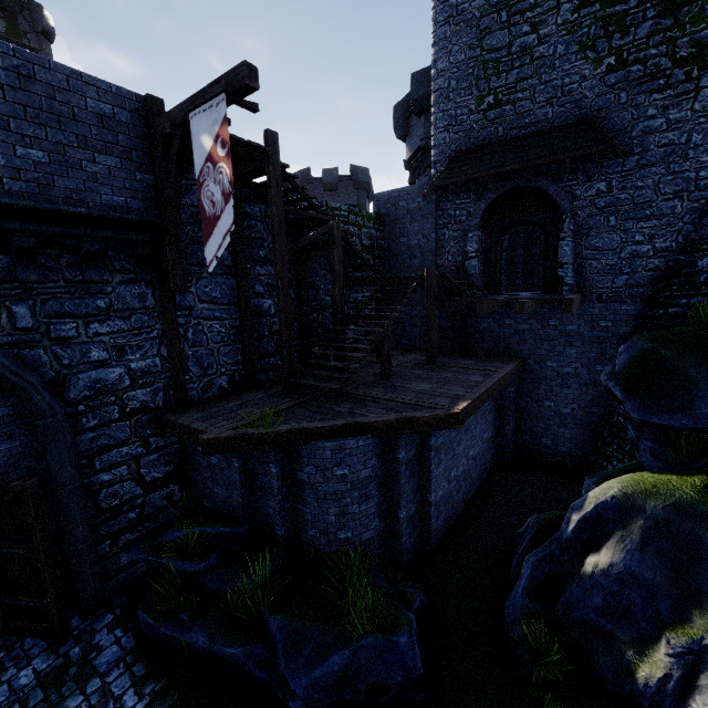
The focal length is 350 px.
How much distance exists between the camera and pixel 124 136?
724cm

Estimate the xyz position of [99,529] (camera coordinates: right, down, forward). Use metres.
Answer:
(-5.64, 3.88, 7.83)

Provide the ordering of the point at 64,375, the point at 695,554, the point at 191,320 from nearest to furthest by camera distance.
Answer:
the point at 695,554
the point at 64,375
the point at 191,320

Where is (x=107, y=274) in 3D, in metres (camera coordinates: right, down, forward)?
(-5.29, -1.70, 7.61)

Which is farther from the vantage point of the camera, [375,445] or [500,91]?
[500,91]

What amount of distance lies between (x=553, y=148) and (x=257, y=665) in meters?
15.3

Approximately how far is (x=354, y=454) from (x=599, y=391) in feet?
31.6

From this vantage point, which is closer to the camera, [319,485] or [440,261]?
[319,485]

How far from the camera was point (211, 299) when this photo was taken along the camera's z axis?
9547 mm

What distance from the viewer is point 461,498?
10789mm

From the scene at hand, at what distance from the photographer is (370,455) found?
769 cm

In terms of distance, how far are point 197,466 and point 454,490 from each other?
277 inches

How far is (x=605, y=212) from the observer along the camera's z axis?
11.3 metres

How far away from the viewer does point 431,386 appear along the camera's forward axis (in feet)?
32.7

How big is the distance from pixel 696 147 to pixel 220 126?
41.4 feet

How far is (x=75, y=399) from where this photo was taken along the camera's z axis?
7.32 metres

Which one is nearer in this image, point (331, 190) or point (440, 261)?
point (440, 261)

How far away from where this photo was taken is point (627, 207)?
10984 millimetres

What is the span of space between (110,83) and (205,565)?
9.84 m

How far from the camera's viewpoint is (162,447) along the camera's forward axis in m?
8.80

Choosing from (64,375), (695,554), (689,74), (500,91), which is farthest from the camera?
(500,91)

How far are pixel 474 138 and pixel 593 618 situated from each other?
1449 centimetres

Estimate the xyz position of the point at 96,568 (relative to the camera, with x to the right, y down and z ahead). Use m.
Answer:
(-5.60, 4.66, 7.71)
